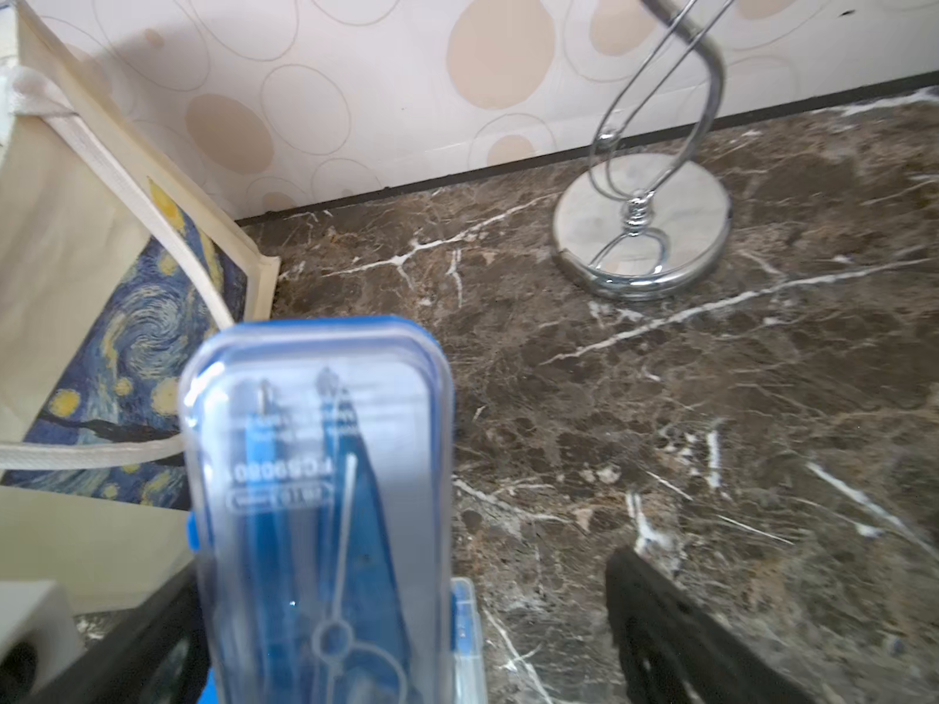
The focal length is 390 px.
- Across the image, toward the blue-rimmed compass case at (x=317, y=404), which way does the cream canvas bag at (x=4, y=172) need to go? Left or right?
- Right
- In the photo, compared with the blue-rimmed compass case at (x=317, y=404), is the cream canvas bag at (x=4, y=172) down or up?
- Up
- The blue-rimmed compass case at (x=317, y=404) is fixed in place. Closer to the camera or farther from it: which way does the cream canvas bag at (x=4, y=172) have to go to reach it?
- Closer
